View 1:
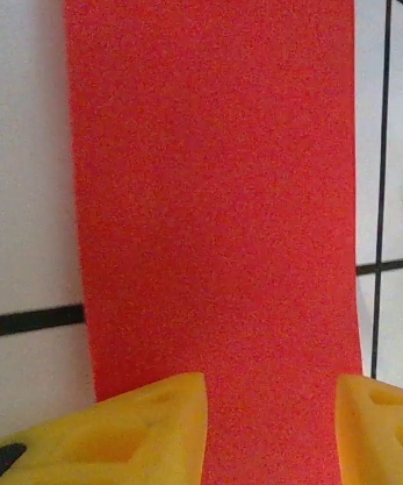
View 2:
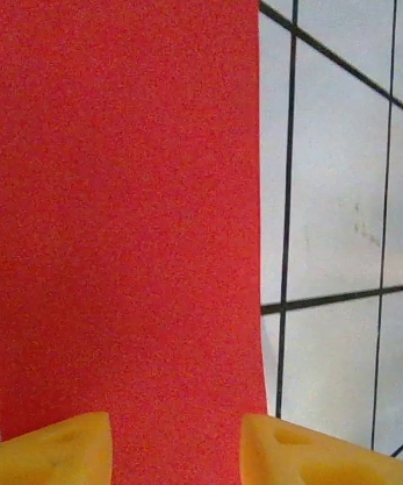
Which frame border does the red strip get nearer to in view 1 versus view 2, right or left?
right
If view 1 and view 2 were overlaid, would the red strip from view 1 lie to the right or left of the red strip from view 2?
right
